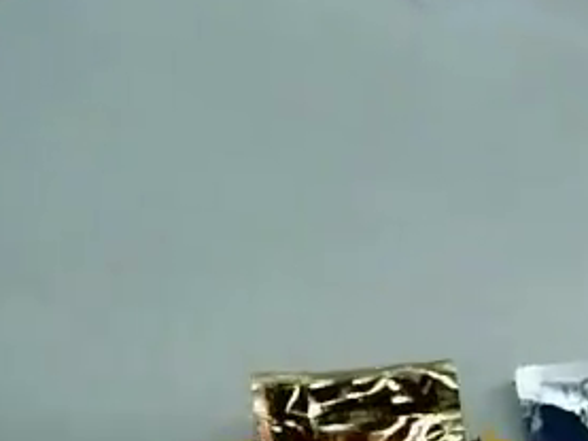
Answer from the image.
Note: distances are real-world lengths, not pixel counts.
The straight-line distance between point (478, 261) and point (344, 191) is 7.1 cm.
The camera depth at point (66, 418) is 14.3 cm.
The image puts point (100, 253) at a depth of 18.8 cm.
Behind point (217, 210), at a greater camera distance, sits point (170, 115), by 3.9 cm.
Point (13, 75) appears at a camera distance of 27.4 cm.
